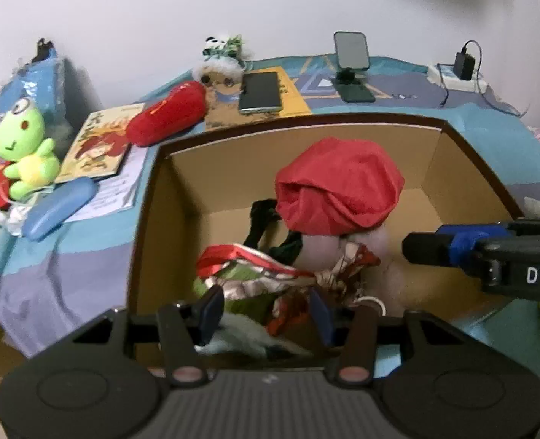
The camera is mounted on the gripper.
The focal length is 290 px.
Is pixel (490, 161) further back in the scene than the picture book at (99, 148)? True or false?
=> false
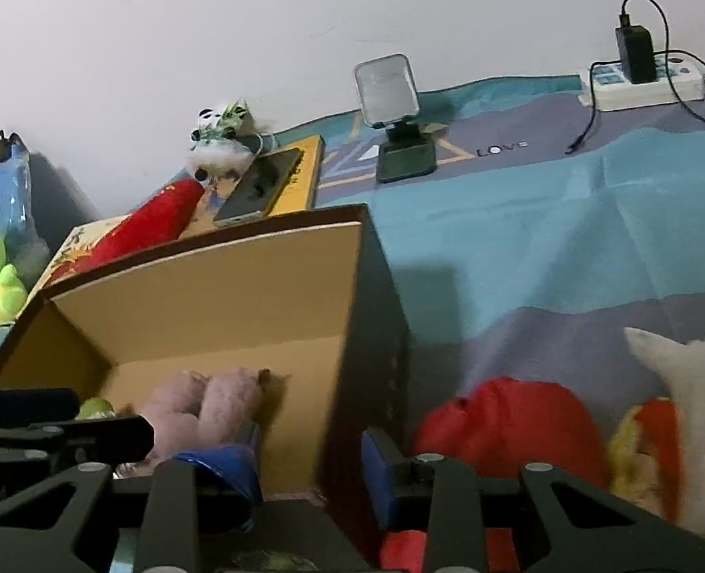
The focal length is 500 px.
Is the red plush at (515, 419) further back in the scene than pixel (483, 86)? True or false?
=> false
